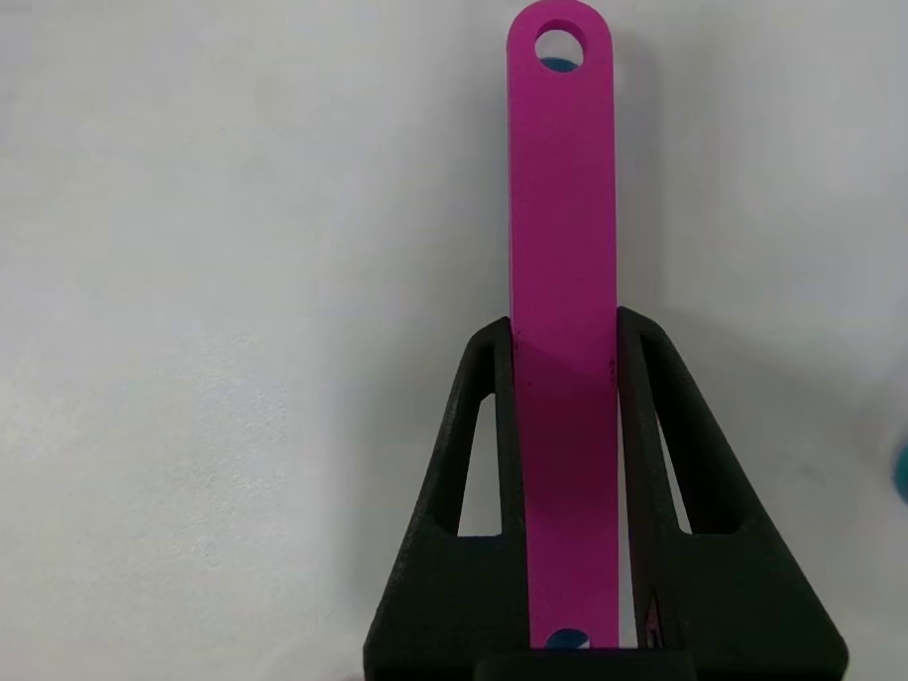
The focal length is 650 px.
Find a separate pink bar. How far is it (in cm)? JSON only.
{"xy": [559, 102], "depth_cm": 11.7}
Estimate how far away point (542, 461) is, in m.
0.12
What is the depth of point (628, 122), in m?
0.14
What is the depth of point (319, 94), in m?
0.14
